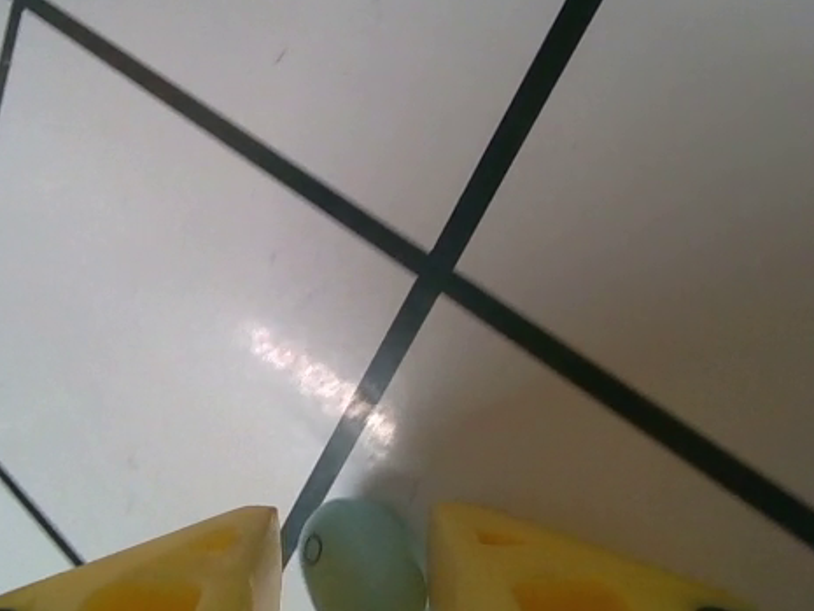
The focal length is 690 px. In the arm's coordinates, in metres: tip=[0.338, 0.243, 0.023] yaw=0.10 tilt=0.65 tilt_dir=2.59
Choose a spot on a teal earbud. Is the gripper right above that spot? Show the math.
Teal earbud: pixel (363, 575)
Where the gripper would land: (367, 530)
Offset right in the image ≈ 0.001 m
Offset up in the image ≈ -0.005 m
Image right, in the arm's axes = (cos(yaw), sin(yaw)) = (cos(0.10), sin(0.10)) = (0.995, 0.100)
Image up, in the arm's axes = (-sin(yaw), cos(yaw)) = (-0.100, 0.995)
Move = offset right × image right + offset up × image up = 0.001 × (0.995, 0.100) + (-0.005) × (-0.100, 0.995) = (0.001, -0.005) m
Goal = tip + move = (0.338, 0.243) + (0.001, -0.005) = (0.339, 0.238) m
Length of the move = √(0.001² + (-0.005)²) = 0.005 m
Lined up (within 0.02 m)? 0.005 < 0.02, so yes
